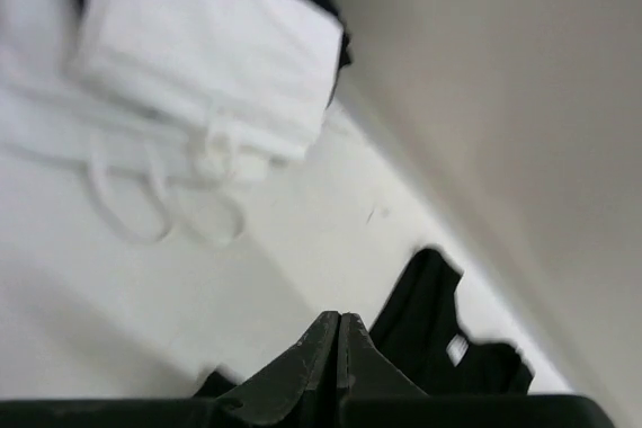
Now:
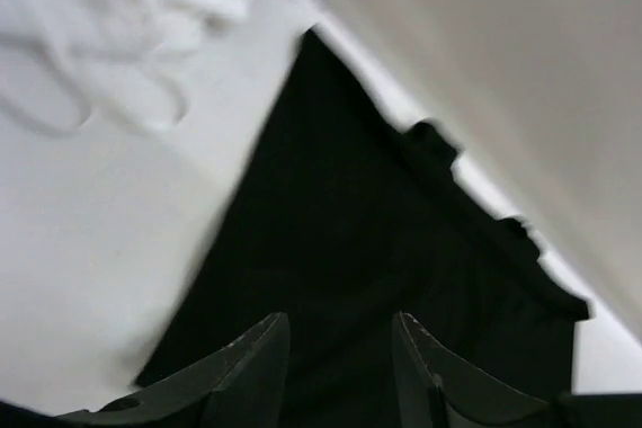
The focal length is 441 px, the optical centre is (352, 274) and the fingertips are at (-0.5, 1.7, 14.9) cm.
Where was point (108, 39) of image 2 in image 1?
[196, 173]
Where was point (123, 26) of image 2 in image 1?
[209, 164]
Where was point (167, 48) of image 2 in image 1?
[239, 180]
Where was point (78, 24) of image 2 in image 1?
[175, 161]
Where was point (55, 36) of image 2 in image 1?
[157, 169]
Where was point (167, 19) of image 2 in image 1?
[241, 159]
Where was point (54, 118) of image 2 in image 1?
[144, 232]
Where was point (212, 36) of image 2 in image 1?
[275, 170]
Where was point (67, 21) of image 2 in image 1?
[167, 159]
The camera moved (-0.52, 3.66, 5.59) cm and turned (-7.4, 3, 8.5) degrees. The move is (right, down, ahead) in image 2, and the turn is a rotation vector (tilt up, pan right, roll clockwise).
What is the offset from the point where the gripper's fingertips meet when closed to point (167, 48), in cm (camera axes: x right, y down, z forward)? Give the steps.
Match in image 1: (239, 180)
Lens distortion: small
With the camera's turn undone = (239, 180) rotated by (7.4, -3, -8.5) degrees = (192, 137)
Shift in y = 137 - 48 = 89 px
Pixels from centre = 137 - 274 = -137 px
Depth = (focal length * move down - pixels from centre * move ahead) / shift = (441 * 3.66 - (-137) * 5.59) / 89 = (1614.06 - (-765.83)) / 89 = 2379.89 / 89 = 26.7 cm
Right of the camera: about -11.3 cm
Down from the camera: about -13.8 cm
Offset = (right, down, depth) - fingertips = (-11.3, -13.8, 26.7) - (-0.5, 1.7, 14.9) = (-10.8, -15.5, 11.8) cm
Would the fingertips close on that exact spot? no
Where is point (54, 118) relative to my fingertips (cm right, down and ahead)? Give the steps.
Match in image 1: (144, 232)
Lens distortion: small
With the camera's turn undone = (144, 232) rotated by (7.4, -3, -8.5) degrees = (103, 206)
Shift in y = 206 - 118 = 88 px
Pixels from centre = 206 - 274 = -68 px
Depth = (focal length * move down - pixels from centre * move ahead) / shift = (441 * 3.66 - (-68) * 5.59) / 88 = (1614.06 - (-380.12)) / 88 = 1994.18 / 88 = 22.7 cm
Right of the camera: about -15.6 cm
Down from the camera: about -8.1 cm
Offset = (right, down, depth) - fingertips = (-15.6, -8.1, 22.7) - (-0.5, 1.7, 14.9) = (-15.1, -9.8, 7.8) cm
Would the fingertips close on that exact spot? no
